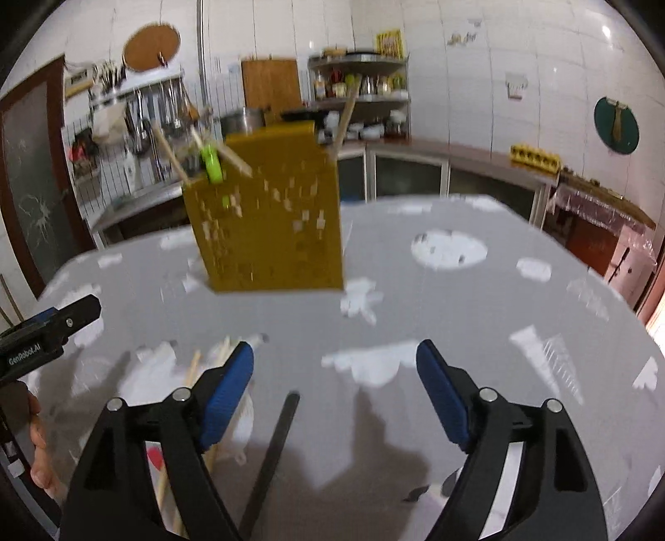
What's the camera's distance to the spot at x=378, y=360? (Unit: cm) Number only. 19.4
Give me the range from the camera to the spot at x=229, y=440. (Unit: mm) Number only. 139
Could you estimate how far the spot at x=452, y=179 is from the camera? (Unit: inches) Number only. 45.3
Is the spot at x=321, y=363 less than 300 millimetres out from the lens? Yep.
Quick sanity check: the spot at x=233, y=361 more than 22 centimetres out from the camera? Nope.
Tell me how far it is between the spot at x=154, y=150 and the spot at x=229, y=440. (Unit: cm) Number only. 154.7
